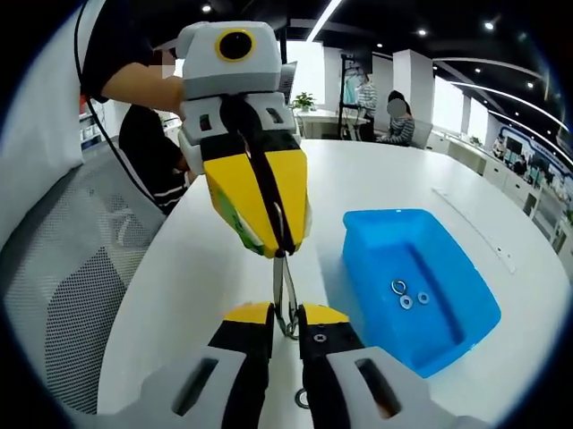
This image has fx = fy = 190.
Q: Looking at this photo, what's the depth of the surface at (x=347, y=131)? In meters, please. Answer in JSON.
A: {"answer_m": 2.100}
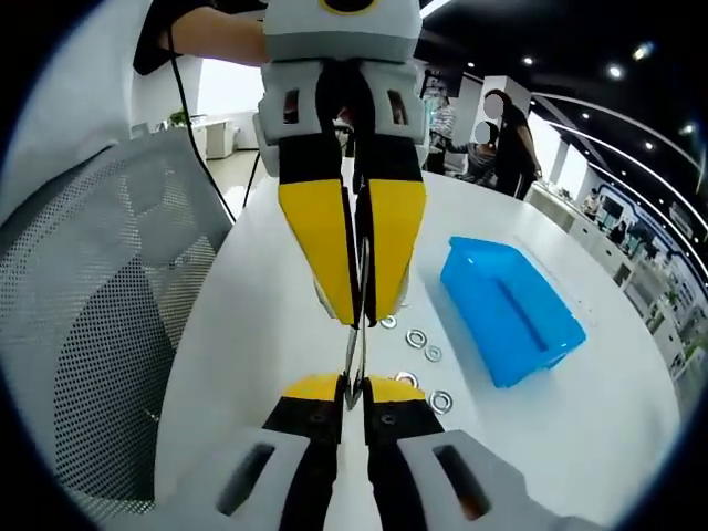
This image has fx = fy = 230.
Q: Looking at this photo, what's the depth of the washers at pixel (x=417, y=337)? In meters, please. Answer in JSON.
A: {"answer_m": 0.194}
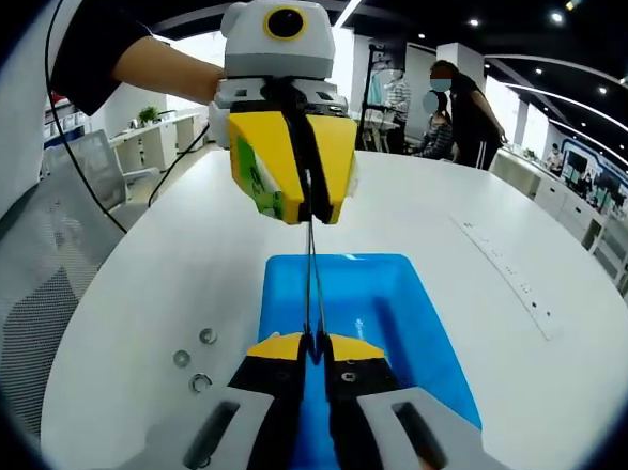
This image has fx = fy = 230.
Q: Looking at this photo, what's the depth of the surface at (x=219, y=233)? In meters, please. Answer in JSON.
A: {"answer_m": 0.297}
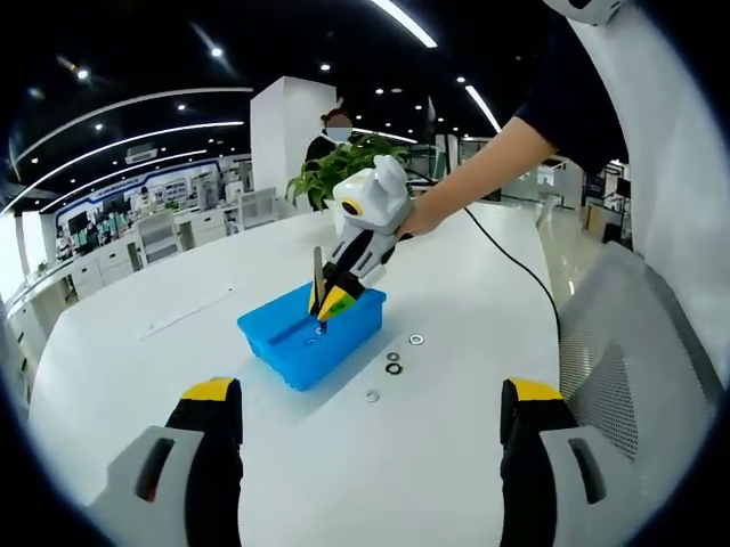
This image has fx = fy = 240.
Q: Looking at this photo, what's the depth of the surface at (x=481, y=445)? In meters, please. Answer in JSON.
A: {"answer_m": 0.157}
